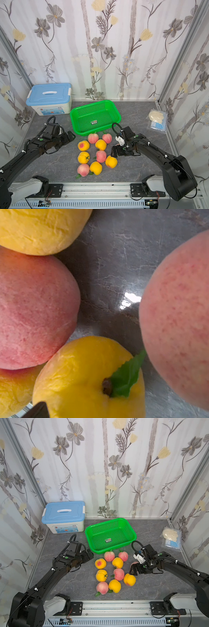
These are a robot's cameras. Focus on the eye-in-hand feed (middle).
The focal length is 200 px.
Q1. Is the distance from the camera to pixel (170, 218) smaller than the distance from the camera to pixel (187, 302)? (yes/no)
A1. no

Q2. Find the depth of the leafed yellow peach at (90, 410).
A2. 11.4 cm

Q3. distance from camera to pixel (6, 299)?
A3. 12.6 cm

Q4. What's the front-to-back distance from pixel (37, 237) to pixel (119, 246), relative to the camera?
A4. 2.7 cm

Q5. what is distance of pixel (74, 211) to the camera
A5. 10.4 cm

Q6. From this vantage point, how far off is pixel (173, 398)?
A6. 15.0 cm

